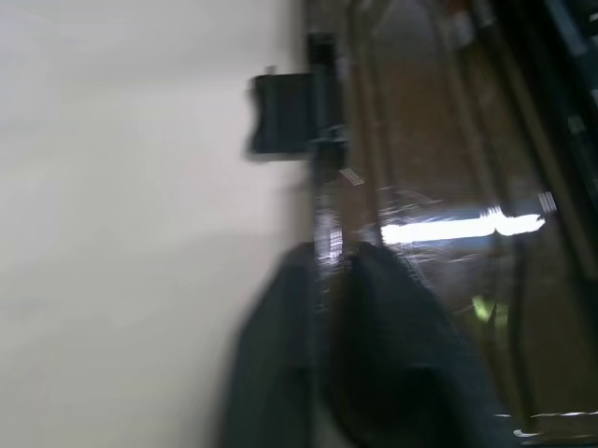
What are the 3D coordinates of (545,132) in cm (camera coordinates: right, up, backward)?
(7.9, 3.0, -11.6)

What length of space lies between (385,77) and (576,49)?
6.2 cm

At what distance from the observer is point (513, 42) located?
5.05 inches

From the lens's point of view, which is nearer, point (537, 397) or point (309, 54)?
point (537, 397)

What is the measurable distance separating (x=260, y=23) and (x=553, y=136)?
0.365ft

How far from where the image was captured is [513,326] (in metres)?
0.094

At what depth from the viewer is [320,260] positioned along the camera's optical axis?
0.095 metres

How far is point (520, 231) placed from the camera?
0.351 ft

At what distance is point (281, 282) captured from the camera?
0.079 m

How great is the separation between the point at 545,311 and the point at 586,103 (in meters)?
0.067

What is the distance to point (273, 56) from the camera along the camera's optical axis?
133mm

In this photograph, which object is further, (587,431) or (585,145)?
(585,145)

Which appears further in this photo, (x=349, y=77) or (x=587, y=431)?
(x=349, y=77)

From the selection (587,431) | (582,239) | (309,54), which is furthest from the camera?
(309,54)

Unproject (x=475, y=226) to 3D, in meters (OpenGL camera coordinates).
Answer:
(0.052, 0.000, -0.108)

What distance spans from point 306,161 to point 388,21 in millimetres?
71

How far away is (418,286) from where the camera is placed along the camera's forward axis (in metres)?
0.081

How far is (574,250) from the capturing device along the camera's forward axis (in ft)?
0.339

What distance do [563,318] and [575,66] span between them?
3.21 inches

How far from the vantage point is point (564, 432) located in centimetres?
8.3

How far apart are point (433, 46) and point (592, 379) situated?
11.4 cm

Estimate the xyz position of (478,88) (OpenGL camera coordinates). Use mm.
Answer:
(62, 47, -125)

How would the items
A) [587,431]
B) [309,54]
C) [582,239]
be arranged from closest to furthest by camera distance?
[587,431], [582,239], [309,54]
